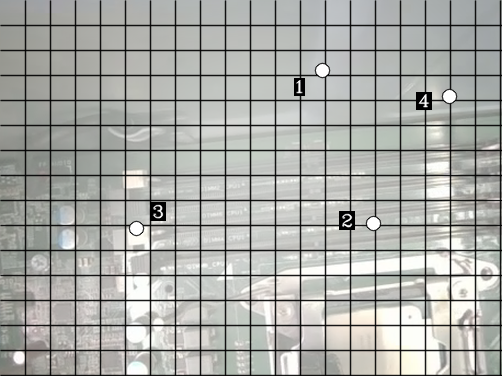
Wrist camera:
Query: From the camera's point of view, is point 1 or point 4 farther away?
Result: point 4
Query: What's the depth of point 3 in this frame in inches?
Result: 6.2 in
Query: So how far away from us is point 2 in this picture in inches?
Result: 6.6 in
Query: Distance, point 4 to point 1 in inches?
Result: 2.3 in
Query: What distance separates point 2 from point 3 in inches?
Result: 3.5 in
